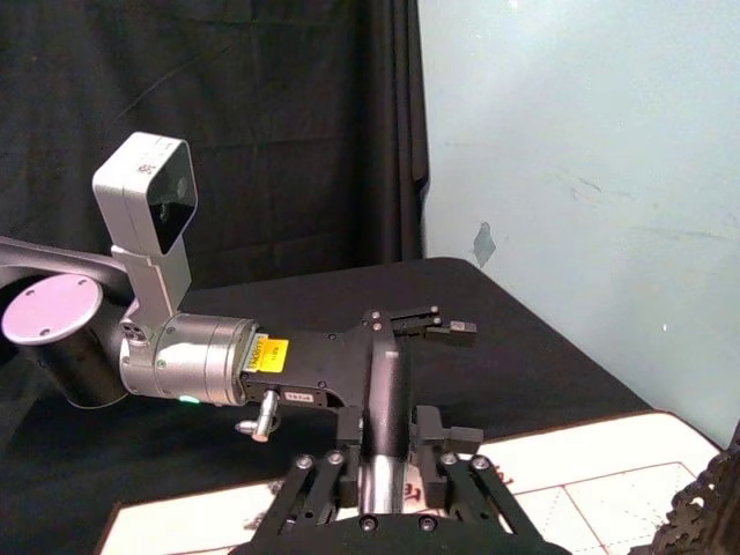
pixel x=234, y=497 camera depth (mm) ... 360
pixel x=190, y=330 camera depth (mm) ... 291
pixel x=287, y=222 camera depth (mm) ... 945
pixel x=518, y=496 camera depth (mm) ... 346
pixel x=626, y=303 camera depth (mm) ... 455
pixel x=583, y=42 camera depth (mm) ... 466
